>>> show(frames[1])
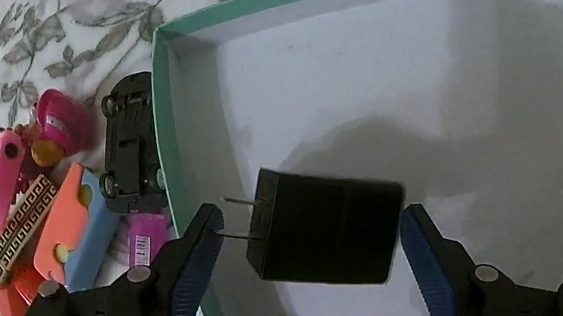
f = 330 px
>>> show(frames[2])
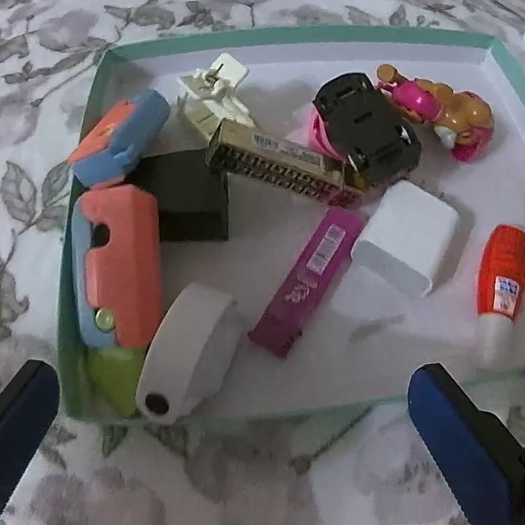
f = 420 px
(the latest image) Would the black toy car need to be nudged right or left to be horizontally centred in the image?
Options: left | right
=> left
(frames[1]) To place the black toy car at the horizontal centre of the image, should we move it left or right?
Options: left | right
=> right
